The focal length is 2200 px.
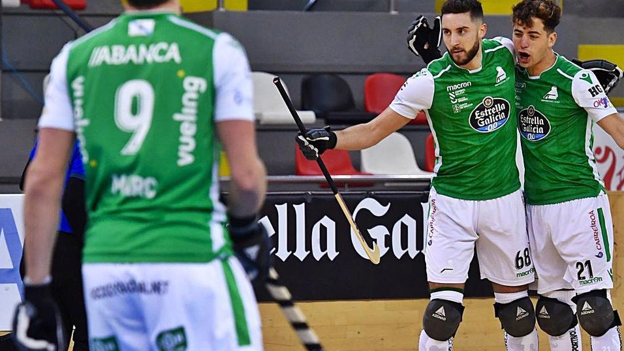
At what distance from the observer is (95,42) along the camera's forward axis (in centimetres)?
594

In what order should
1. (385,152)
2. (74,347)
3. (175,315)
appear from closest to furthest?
(175,315)
(74,347)
(385,152)

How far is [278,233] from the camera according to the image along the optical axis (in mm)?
13693

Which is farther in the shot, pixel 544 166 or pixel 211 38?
pixel 544 166

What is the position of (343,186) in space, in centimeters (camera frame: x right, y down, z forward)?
(24, 9, 1659)

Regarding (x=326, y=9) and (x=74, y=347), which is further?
(x=326, y=9)

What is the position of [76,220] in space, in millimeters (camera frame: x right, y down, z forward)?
(-1067, 202, 9959)

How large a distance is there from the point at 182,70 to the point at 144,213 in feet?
1.28

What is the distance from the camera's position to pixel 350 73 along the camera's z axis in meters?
20.9

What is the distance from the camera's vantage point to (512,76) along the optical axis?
11598mm

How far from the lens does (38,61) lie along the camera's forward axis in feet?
59.0

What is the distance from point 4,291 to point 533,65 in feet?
11.1

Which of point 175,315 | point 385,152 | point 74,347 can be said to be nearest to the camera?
point 175,315

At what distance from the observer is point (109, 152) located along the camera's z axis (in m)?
5.83

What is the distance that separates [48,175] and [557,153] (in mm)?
6120

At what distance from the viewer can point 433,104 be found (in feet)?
37.8

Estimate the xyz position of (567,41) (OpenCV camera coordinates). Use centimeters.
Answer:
(256, -134, 2207)

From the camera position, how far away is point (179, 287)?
5756 mm

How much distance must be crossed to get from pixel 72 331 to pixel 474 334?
3.96m

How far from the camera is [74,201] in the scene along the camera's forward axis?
9.89 meters

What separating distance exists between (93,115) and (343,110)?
47.3ft

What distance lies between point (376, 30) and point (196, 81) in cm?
1484
